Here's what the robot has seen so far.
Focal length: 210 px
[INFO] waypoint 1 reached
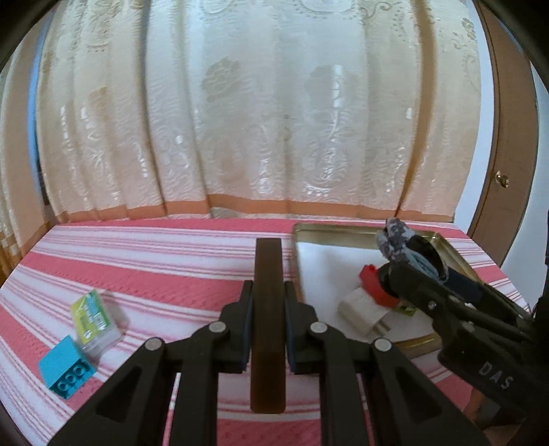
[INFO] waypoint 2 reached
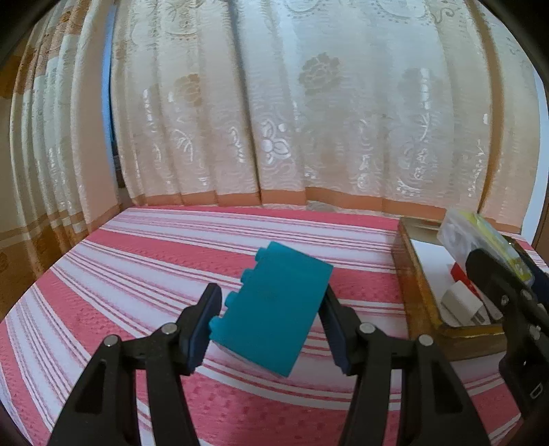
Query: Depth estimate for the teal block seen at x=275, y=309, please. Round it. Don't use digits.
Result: nine centimetres
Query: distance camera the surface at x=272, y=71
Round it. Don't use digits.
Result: twenty-seven centimetres
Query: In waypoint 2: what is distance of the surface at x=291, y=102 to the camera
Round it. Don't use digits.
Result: thirty-one centimetres
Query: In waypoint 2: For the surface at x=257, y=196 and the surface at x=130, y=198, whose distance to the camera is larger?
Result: the surface at x=130, y=198
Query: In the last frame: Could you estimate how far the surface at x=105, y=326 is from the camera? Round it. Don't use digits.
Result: seventeen centimetres
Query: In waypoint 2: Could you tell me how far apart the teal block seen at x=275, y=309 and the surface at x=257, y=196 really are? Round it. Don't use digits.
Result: thirty-five centimetres
